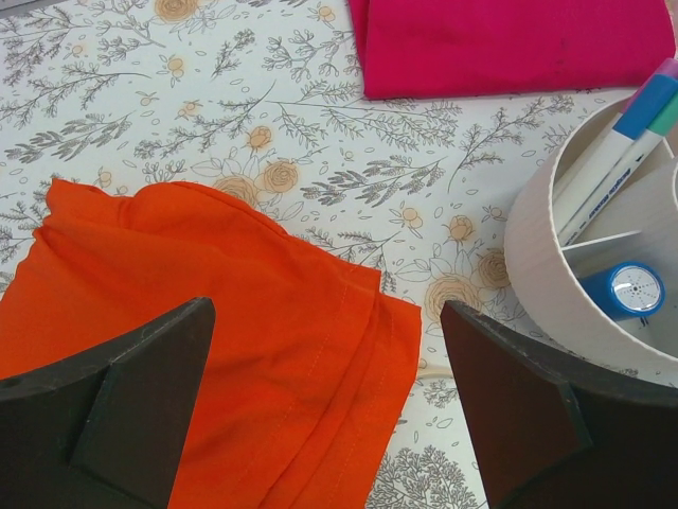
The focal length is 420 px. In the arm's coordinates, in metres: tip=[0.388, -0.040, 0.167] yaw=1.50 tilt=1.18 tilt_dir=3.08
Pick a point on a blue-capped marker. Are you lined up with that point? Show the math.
Blue-capped marker: pixel (660, 89)
Where the gripper would land, going straight down: (335, 339)
Gap right in the picture ≈ 0.163 m
Gap up in the picture ≈ 0.112 m
Picture right, in the arm's axes = (cos(yaw), sin(yaw)) = (cos(1.50), sin(1.50)) = (0.071, 0.997)
Picture up, in the arm's axes = (-sin(yaw), cos(yaw)) = (-0.997, 0.071)
Move = gap right · picture right + gap up · picture up = 0.163 · (0.071, 0.997) + 0.112 · (-0.997, 0.071) = (-0.100, 0.170) m
Target = tip + move = (0.388, -0.040) + (-0.100, 0.170) = (0.288, 0.130) m
Distance to move = √((-0.100)² + 0.170²) = 0.197 m
Lined up (within 0.02 m)? 0.197 ≥ 0.02, so no
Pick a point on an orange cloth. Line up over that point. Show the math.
Orange cloth: pixel (311, 368)
Where the gripper would land, going straight down: (335, 339)
Gap right in the picture ≈ -0.013 m
Gap up in the picture ≈ -0.016 m
Picture right, in the arm's axes = (cos(yaw), sin(yaw)) = (cos(1.50), sin(1.50)) = (0.071, 0.997)
Picture up, in the arm's axes = (-sin(yaw), cos(yaw)) = (-0.997, 0.071)
Move = gap right · picture right + gap up · picture up = -0.013 · (0.071, 0.997) + (-0.016) · (-0.997, 0.071) = (0.015, -0.014) m
Target = tip + move = (0.388, -0.040) + (0.015, -0.014) = (0.403, -0.054) m
Distance to move = √(0.015² + (-0.014)²) = 0.021 m
Lined up to begin with (within 0.02 m)? 0.021 ≥ 0.02, so no
